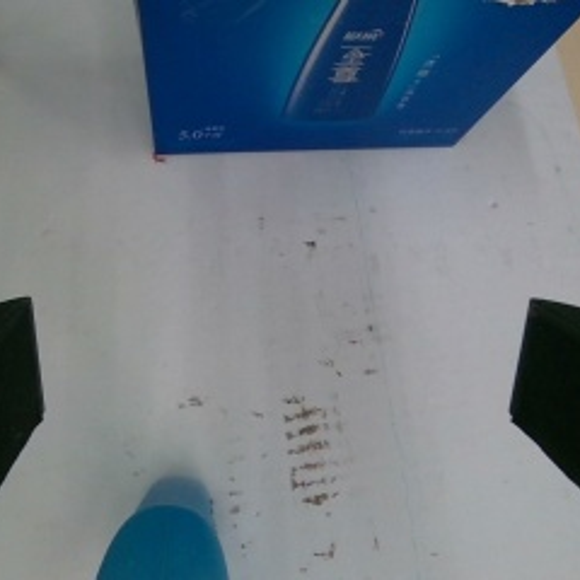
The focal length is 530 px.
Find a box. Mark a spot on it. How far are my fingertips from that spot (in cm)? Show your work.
Where the fingertips would meet: at (267, 320), depth ≈ 11.2 cm
Box: at (279, 73), depth ≈ 32.3 cm
Ahead = object depth − fingertip depth = 32.3 − 11.2 = 21.1 cm
Right of the fingertips ≈ 2.4 cm
Down from the fingertips ≈ -14.0 cm
Straight-line distance = √(ahead² + right² + down²) = √(21.1² + 2.4² + (-14.0)²) = 25.4 cm
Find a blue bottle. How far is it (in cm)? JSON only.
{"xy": [165, 547], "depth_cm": 19.6}
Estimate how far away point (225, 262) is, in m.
0.391
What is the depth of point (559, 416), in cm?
8.6
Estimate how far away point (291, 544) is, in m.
0.342
